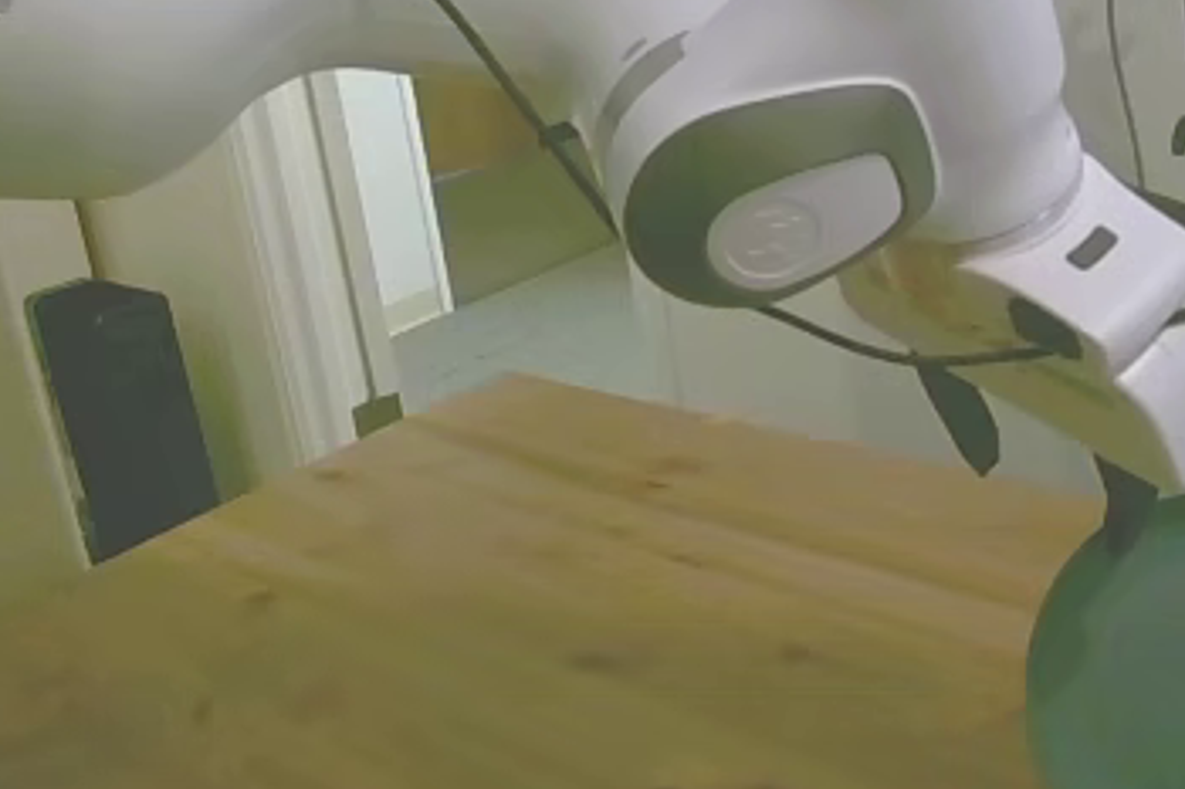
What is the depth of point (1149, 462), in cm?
52.7
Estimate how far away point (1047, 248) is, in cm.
50.1
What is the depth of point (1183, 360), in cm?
49.8
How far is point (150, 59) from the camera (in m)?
0.371
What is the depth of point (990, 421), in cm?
67.4
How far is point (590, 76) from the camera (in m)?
0.512
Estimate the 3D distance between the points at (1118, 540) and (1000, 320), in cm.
16.2
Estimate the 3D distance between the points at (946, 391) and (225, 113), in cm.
37.7
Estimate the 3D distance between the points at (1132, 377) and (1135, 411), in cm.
1.7
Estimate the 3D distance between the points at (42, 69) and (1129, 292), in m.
0.363
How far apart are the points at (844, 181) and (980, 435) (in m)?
0.273
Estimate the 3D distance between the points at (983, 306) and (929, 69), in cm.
10.9
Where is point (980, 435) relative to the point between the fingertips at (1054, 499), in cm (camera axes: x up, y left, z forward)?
3.0, 3.4, 1.3
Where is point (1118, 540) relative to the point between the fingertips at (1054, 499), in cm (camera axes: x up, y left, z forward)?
-0.8, -1.6, -5.2
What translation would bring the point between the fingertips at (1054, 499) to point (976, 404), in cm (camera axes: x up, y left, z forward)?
4.7, 3.8, 0.2
